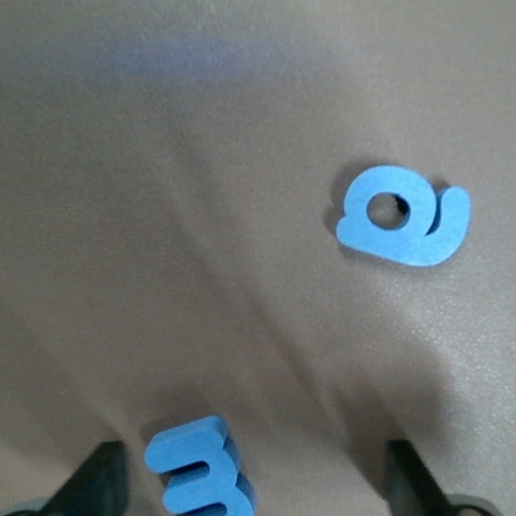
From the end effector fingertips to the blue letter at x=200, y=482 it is 30 mm.
